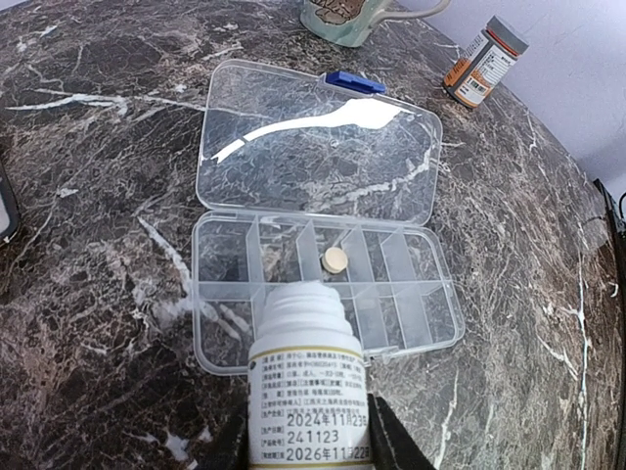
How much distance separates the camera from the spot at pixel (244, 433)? around 7.2 centimeters
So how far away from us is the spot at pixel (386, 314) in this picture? around 15.9 centimeters
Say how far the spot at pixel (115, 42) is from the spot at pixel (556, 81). around 70.8 centimeters
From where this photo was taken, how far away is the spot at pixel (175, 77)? around 19.3 centimeters
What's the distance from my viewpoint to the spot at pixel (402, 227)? around 19.1 centimeters
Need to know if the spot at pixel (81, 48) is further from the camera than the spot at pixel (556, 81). no
